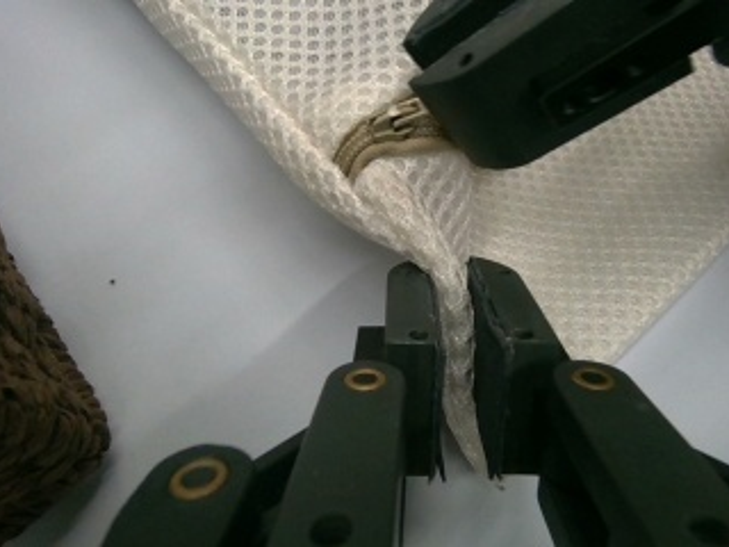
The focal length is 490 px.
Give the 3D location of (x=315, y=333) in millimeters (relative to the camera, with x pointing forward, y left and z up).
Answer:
(109, 11, -13)

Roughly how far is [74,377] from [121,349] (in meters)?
0.01

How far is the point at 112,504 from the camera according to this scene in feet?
0.30

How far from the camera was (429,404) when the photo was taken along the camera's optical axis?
68mm

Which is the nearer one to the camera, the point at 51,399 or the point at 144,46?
the point at 51,399

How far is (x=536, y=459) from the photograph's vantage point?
70mm

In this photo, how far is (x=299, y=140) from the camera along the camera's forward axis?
3.64 inches

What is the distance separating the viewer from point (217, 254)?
0.12 metres

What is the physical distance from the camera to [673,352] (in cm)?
11.0

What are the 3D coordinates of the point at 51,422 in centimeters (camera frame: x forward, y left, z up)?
(7.7, 4.7, -2.3)

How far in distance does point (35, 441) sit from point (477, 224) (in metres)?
0.09

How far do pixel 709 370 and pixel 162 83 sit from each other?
0.16 m

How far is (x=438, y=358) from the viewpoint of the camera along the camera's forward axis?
0.07m

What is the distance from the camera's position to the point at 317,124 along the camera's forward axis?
0.348 feet

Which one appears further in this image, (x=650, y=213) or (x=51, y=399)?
(x=650, y=213)

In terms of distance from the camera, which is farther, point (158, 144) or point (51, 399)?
point (158, 144)
